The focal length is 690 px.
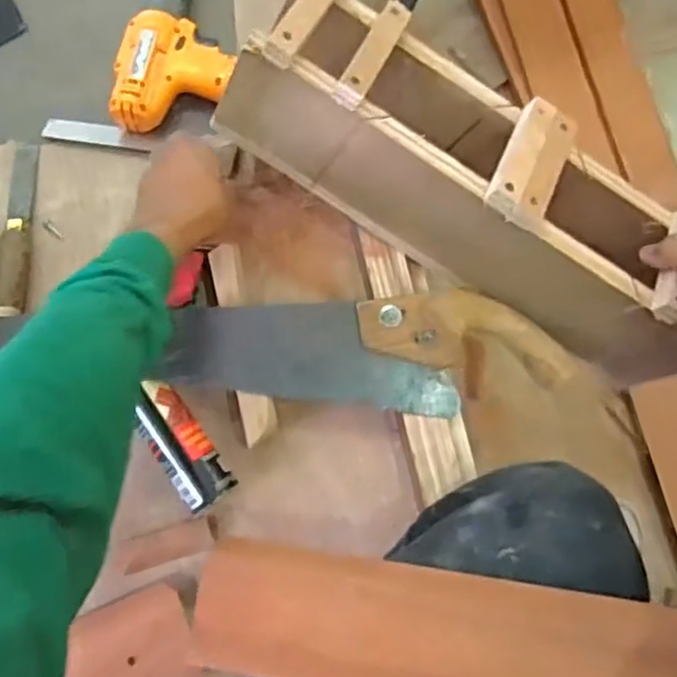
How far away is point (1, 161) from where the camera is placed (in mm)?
658

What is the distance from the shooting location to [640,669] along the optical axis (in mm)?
469

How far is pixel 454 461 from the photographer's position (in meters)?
0.60

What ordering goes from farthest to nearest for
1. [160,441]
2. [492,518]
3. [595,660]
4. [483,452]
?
[483,452] > [160,441] > [492,518] > [595,660]

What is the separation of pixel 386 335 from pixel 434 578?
20.2 cm

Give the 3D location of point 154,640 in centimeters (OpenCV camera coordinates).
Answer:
(-15.5, 25.0, 57.7)

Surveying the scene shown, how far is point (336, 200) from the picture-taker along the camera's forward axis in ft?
2.01

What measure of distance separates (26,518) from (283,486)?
0.34 metres

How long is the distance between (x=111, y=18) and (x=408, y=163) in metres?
0.41

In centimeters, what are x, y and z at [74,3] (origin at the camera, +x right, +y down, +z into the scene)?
(-28.4, -36.0, 69.8)

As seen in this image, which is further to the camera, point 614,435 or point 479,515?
point 614,435

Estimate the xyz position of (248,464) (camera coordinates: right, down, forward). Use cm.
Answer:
(-8.4, 11.3, 62.9)

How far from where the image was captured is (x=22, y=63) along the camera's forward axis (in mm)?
699

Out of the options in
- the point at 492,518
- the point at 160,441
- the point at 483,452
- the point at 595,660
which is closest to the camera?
the point at 595,660

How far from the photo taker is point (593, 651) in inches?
18.51

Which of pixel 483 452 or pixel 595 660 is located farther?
pixel 483 452

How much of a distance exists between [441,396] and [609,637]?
0.698 feet

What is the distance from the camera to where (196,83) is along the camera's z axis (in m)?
0.66

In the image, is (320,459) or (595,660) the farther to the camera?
(320,459)

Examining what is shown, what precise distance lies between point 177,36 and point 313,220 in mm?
228

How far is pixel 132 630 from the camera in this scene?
1.879 feet

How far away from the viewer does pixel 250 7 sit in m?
0.72

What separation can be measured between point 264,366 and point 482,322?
0.19 m
